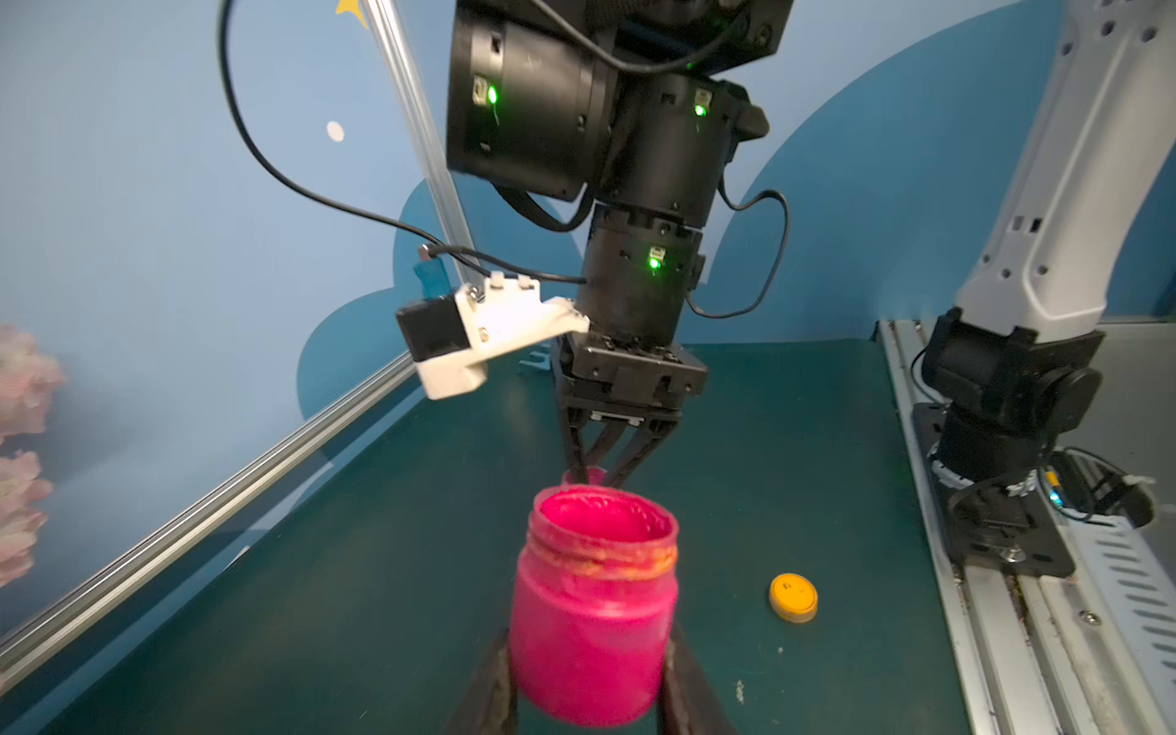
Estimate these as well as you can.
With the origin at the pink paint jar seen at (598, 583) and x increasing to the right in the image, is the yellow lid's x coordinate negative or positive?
positive

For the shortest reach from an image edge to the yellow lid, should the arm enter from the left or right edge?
right

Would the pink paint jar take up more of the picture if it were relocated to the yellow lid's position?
no

